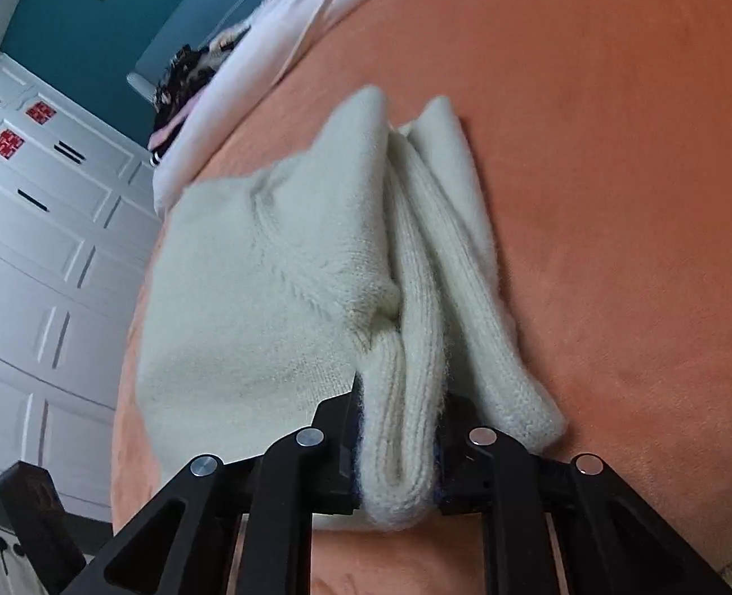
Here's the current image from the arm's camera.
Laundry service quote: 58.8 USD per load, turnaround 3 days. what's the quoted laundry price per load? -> It's 58.8 USD per load.
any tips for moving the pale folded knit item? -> Grip through several layers and lift slowly so it doesn't stretch or unfold.
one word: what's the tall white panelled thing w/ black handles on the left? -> Cabinet
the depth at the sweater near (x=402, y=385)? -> about 10.3 centimeters
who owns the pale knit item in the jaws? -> can't tell from the photo
